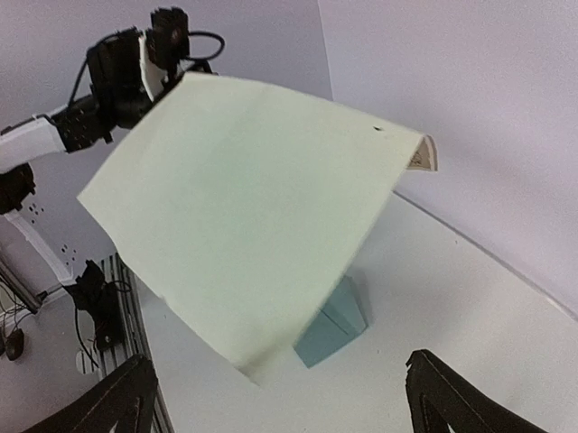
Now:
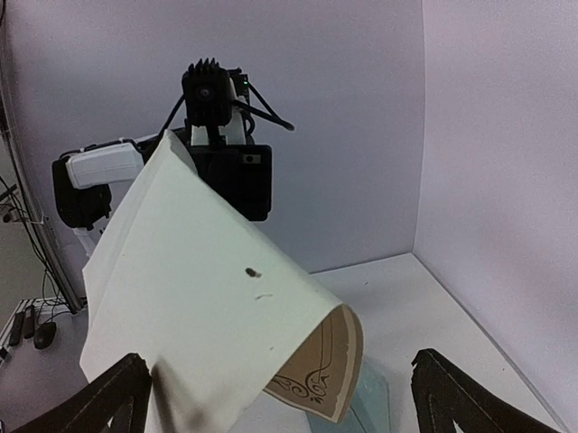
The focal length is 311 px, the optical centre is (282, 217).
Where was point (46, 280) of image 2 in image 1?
[1, 291]
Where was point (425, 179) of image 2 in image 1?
[334, 85]
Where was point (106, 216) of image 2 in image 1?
[31, 193]
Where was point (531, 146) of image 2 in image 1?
[427, 28]
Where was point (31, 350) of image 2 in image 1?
[7, 363]
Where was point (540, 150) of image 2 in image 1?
[436, 29]
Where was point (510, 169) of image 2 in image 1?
[412, 53]
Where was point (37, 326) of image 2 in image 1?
[5, 339]
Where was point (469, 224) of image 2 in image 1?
[385, 115]
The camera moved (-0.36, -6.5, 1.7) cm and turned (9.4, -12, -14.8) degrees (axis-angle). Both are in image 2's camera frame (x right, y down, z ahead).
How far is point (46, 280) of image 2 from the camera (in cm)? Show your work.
In image 1: (1, 291)
Lens distortion: too large to triangulate
Estimated depth ≈ 75.5 cm
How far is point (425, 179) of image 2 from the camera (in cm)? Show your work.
In image 1: (334, 85)
Lens distortion: too large to triangulate
Estimated depth ≈ 80.7 cm
